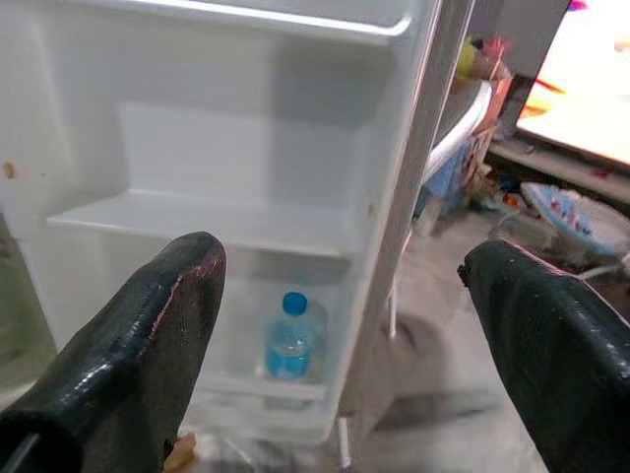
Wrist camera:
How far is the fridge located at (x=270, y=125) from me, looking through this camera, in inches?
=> approx. 15.4in
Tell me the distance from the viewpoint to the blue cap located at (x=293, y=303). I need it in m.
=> approx. 0.491m
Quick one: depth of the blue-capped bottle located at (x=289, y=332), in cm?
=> approx. 50.4cm
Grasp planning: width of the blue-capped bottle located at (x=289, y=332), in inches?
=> approx. 2.3in
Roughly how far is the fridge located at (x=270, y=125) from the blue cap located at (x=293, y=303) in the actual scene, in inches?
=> approx. 8.6in
